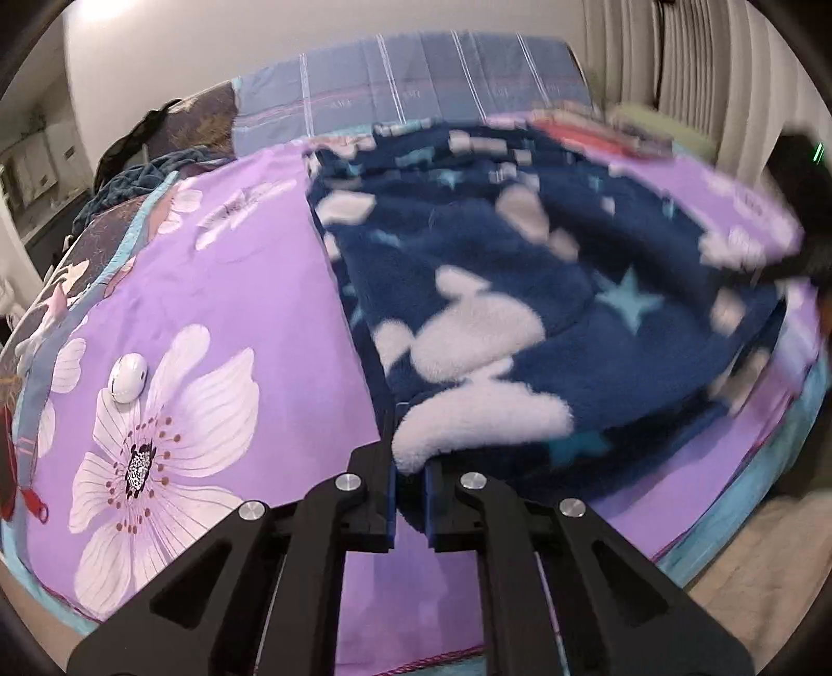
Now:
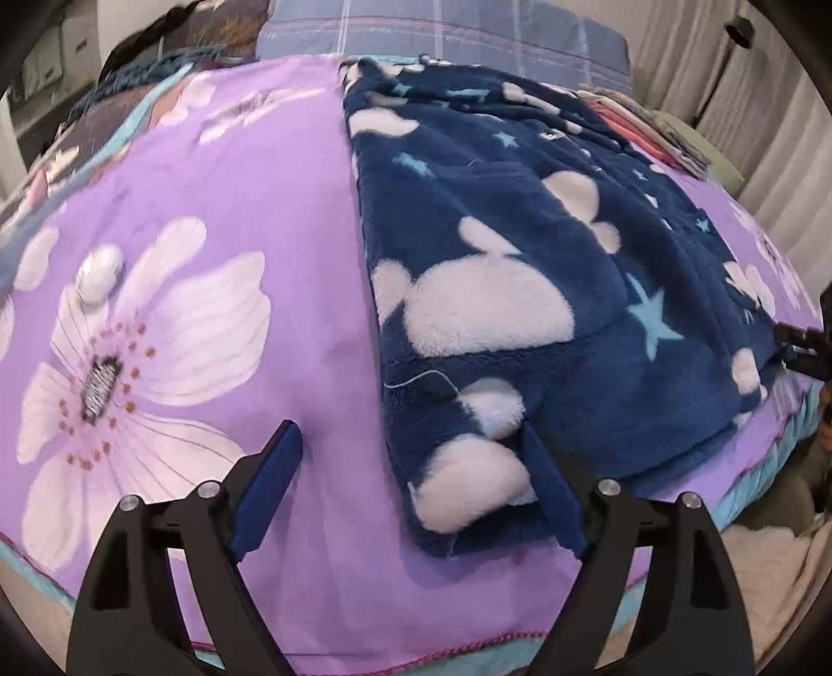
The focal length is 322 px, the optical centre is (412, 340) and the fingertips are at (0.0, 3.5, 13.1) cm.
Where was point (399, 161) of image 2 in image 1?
[367, 238]
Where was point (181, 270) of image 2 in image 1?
[194, 371]
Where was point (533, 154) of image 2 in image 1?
[487, 194]
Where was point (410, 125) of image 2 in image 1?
[369, 200]
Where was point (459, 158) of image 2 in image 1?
[420, 219]
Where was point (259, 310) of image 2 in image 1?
[252, 396]
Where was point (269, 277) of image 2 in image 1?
[258, 369]
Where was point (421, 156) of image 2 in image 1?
[386, 227]
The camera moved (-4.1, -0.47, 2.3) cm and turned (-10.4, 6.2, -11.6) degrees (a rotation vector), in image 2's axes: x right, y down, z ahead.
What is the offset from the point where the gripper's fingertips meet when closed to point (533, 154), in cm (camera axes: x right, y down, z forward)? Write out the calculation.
Same point in image 1: (487, 194)
Lens distortion: too large to triangulate
Estimated depth ≈ 22.3 cm
Right of the camera ≈ 10.2 cm
Down from the camera ≈ -15.6 cm
From the fingertips = (right, down, depth) - fingertips = (10.2, -15.6, 22.3) - (0.0, 3.5, 13.1) = (10.2, -19.1, 9.2) cm
Would the fingertips close on that exact spot? no
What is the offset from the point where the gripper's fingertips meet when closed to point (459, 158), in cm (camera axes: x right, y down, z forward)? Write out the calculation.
Same point in image 1: (420, 219)
Lens distortion: too large to triangulate
Estimated depth ≈ 19.8 cm
Right of the camera ≈ 3.3 cm
Down from the camera ≈ -12.8 cm
From the fingertips = (right, down, depth) - fingertips = (3.3, -12.8, 19.8) - (0.0, 3.5, 13.1) = (3.3, -16.3, 6.7) cm
Would the fingertips close on that exact spot? no
